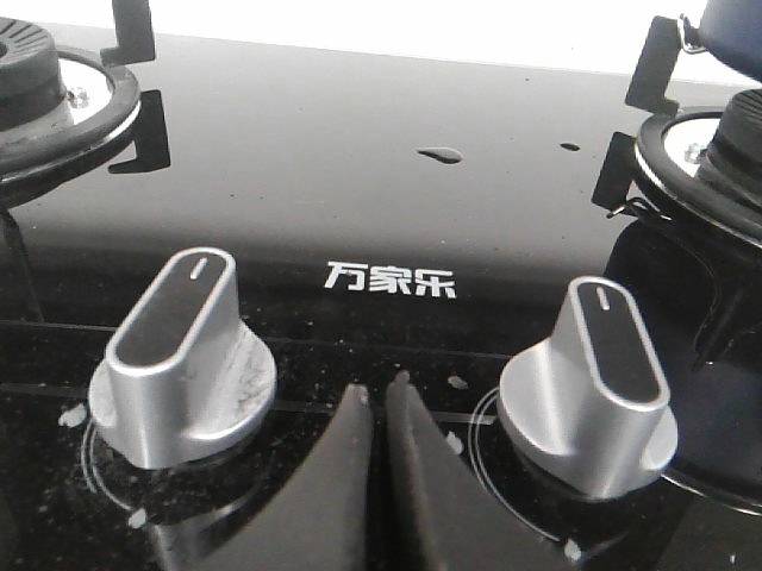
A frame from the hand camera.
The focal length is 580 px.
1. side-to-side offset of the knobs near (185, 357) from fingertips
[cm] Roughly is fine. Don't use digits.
Four centimetres left.
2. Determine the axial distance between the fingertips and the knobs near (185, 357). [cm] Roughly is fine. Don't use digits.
One centimetre.
